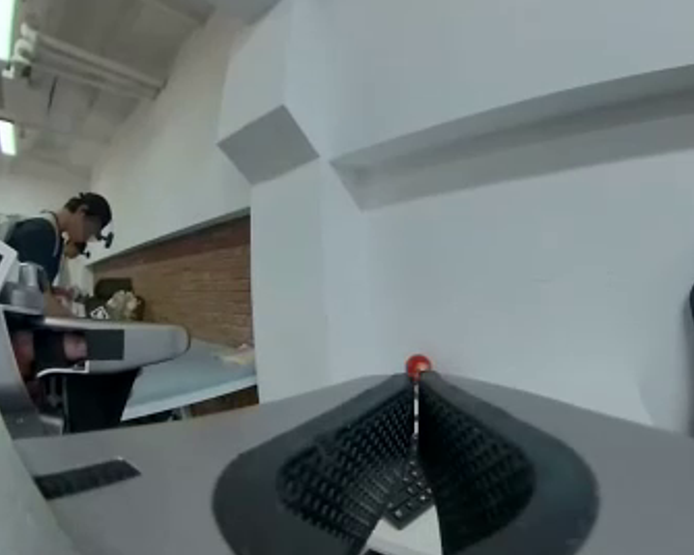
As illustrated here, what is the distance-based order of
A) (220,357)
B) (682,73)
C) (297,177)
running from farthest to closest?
1. (220,357)
2. (297,177)
3. (682,73)

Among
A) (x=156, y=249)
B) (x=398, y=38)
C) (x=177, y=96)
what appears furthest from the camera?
(x=156, y=249)

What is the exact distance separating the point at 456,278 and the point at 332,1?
128.0 cm

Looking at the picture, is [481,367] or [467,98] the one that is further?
[481,367]

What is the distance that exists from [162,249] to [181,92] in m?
1.282

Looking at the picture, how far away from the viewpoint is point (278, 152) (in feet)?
3.608

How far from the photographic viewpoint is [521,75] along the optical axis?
619 millimetres

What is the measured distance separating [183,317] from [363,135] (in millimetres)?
1941

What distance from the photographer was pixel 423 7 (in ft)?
2.581

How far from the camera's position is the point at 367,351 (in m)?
1.147

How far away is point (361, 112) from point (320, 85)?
9.21 inches

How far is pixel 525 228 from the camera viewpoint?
79.2cm

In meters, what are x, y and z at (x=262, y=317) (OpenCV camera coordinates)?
(-0.333, 0.161, 1.262)

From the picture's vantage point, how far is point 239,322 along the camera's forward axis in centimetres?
177.5

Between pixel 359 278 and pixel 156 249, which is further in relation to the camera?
pixel 156 249

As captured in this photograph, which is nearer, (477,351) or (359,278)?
(477,351)

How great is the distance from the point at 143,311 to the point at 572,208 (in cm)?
332.6

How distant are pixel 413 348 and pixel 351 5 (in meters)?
1.359

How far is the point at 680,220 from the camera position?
517mm

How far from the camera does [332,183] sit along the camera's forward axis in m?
1.070

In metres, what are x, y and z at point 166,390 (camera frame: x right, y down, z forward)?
(-0.738, 0.472, 1.244)

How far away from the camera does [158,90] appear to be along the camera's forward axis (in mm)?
2678

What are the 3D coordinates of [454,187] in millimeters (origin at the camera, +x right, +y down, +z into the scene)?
(339, -283, 923)
